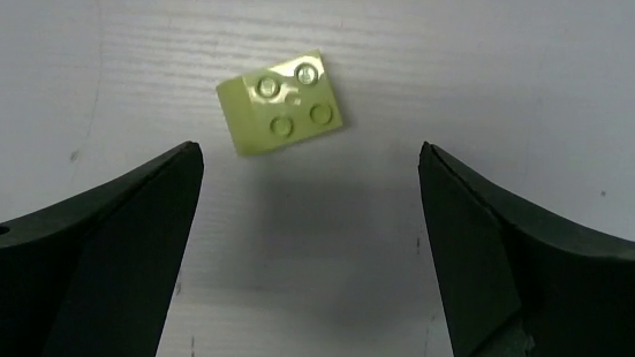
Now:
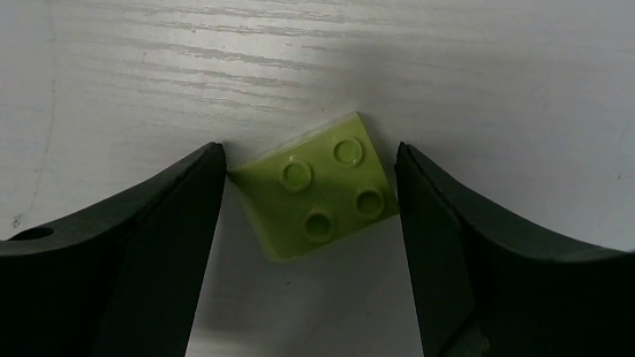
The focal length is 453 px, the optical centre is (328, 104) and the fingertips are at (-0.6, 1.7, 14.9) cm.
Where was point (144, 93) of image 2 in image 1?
[171, 52]
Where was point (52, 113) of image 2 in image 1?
[100, 70]
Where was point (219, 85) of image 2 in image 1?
[228, 43]
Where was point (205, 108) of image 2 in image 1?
[219, 60]
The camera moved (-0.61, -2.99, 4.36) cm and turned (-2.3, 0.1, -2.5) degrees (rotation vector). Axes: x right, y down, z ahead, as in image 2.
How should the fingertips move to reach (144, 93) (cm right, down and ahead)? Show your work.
Same point in image 1: (171, 52)
Lens distortion: small
Corrected for the turn = (171, 52) rotated by (2.3, -0.1, 2.5) degrees = (172, 27)
Disparity in y = 27 - 93 = -66 px
Pixels from centre = 27 - 104 = -77 px
Depth = (focal length * move down - pixels from centre * move ahead) / disparity = (453 * (-2.99) - (-77) * 4.36) / (-66) = (-1354.47 - (-335.72)) / (-66) = -1018.75 / (-66) = 15.4 cm
Right of the camera = (x - centre x) * depth / focal length = (144 - 328) * 15.4 / 453 = -6.3 cm
Down from the camera = (y - centre y) * depth / focal length = (93 - 104) * 15.4 / 453 = -0.4 cm
From the fingertips = (right, down, depth) - fingertips = (-6.3, -0.4, 15.4) - (-0.6, 1.7, 14.9) = (-5.7, -2.1, 0.5) cm
Would closing now pinch that exact spot? no
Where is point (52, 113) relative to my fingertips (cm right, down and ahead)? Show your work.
Same point in image 1: (100, 70)
Lens distortion: small
Corrected for the turn = (100, 70) rotated by (2.3, -0.1, 2.5) degrees = (100, 42)
Disparity in y = 42 - 113 = -71 px
Pixels from centre = 42 - 104 = -62 px
Depth = (focal length * move down - pixels from centre * move ahead) / disparity = (453 * (-2.99) - (-62) * 4.36) / (-71) = (-1354.47 - (-270.32)) / (-71) = -1084.15 / (-71) = 15.3 cm
Right of the camera = (x - centre x) * depth / focal length = (52 - 328) * 15.3 / 453 = -9.3 cm
Down from the camera = (y - centre y) * depth / focal length = (113 - 104) * 15.3 / 453 = 0.3 cm
From the fingertips = (right, down, depth) - fingertips = (-9.3, 0.3, 15.3) - (-0.6, 1.7, 14.9) = (-8.7, -1.4, 0.4) cm
Would closing now pinch that exact spot? no
